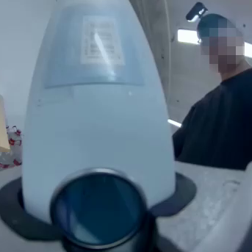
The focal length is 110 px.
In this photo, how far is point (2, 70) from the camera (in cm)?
67.0

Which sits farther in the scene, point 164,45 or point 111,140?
point 164,45

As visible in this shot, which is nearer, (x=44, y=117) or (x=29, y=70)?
(x=44, y=117)

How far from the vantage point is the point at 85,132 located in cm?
6.1

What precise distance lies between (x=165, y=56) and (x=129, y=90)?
12.105ft

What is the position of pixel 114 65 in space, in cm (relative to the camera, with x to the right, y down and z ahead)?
(-0.6, -4.3, 7.3)

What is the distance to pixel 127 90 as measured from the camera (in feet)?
0.235

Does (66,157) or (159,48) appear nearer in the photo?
(66,157)

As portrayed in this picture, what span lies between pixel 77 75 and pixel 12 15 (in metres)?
1.763

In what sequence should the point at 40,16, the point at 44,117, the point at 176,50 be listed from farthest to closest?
the point at 176,50
the point at 40,16
the point at 44,117

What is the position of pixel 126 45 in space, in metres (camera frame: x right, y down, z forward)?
(0.003, -0.065, 0.077)

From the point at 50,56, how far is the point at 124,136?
80mm

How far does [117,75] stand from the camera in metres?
0.073

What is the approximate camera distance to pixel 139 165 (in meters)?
0.069

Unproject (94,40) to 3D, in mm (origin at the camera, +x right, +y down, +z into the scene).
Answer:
(-21, -66, 68)

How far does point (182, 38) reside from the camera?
148.7 cm

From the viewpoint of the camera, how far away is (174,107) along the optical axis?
4.508m

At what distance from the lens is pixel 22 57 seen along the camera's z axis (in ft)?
2.677

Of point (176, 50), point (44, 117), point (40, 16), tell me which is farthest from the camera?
point (176, 50)

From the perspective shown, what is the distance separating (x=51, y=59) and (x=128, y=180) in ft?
0.325

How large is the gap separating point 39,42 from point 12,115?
44.60 inches

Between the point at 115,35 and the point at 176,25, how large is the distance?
10.027ft

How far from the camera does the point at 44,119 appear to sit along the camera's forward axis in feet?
0.182
